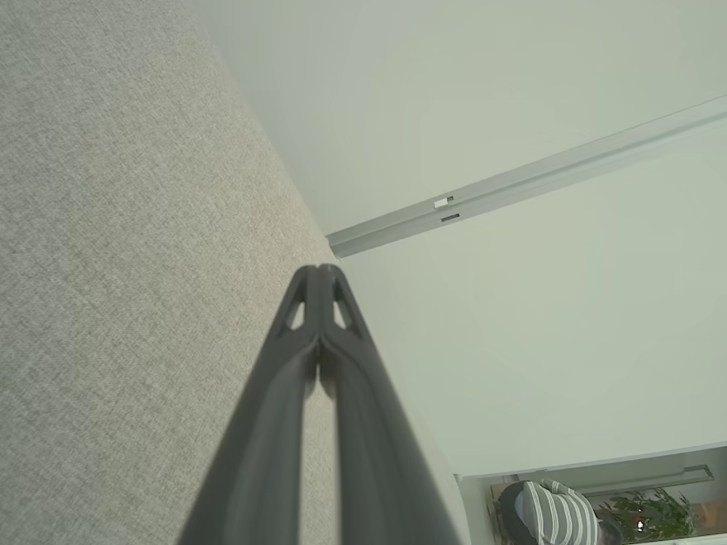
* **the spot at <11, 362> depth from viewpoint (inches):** 4.5
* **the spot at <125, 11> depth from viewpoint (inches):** 8.3
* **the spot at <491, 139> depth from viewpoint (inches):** 24.2
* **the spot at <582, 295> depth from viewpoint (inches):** 30.4
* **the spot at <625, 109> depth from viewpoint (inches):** 22.5
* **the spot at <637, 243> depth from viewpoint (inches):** 27.4
